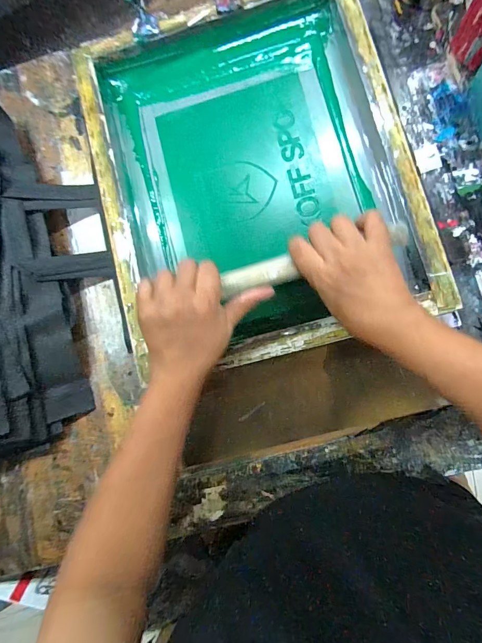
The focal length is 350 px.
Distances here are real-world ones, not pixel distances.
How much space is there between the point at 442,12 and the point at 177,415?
635mm

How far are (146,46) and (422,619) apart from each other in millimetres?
770

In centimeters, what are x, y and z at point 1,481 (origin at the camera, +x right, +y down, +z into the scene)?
(-32.3, 21.6, 48.3)

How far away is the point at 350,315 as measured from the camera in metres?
0.34

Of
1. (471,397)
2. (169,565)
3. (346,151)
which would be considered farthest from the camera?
(346,151)

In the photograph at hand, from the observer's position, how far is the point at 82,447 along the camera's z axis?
1.593 feet

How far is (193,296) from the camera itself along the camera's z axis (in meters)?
0.34

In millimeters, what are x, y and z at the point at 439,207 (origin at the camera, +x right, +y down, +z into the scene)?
(264, -152, 451)

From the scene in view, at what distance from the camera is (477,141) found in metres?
0.45

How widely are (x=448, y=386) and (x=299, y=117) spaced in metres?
0.41

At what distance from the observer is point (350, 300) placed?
1.089 feet

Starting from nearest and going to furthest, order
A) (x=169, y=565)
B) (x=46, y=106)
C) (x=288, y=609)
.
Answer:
(x=288, y=609), (x=169, y=565), (x=46, y=106)

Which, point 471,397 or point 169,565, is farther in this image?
point 169,565

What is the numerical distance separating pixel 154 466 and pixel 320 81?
54.6 centimetres

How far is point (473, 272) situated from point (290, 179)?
0.895 feet

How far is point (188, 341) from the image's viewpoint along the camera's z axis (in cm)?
34.3

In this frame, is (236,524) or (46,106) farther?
(46,106)

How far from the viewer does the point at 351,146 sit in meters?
0.47

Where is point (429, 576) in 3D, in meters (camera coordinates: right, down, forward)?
(0.193, 0.260, 0.342)

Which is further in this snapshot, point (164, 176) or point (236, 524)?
point (164, 176)

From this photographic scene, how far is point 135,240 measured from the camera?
0.48m

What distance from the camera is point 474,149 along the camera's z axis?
0.45 metres

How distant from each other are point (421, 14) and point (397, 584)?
73.2 centimetres
